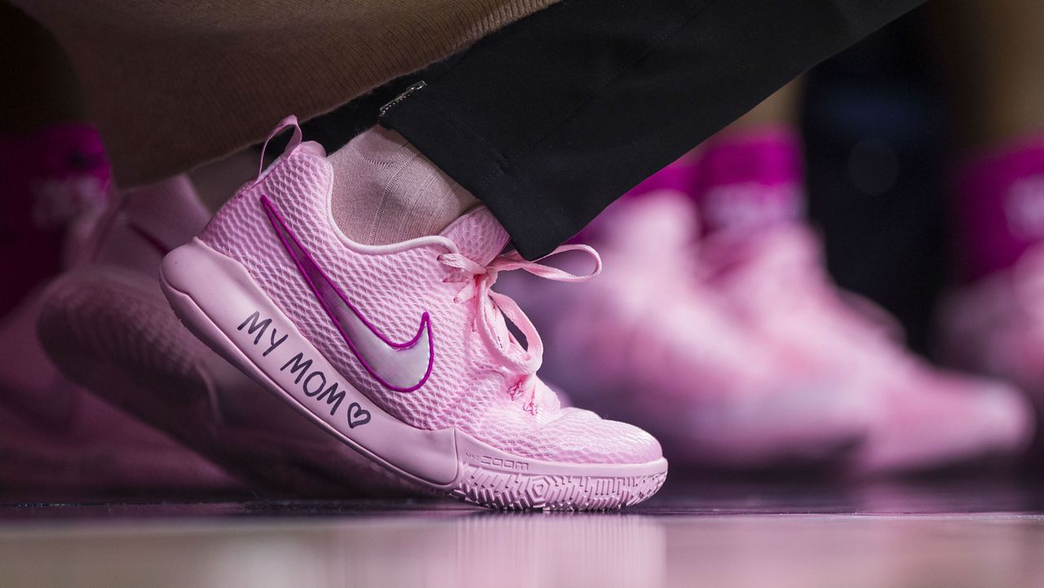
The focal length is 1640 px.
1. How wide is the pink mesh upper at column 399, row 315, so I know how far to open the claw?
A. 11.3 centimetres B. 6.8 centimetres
A
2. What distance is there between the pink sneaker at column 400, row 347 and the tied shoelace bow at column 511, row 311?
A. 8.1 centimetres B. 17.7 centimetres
A
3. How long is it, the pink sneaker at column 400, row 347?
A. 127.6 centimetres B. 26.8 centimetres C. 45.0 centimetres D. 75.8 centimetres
B
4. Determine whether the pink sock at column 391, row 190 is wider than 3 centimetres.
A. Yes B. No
A
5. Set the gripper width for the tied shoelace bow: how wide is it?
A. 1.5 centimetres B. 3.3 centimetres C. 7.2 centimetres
C
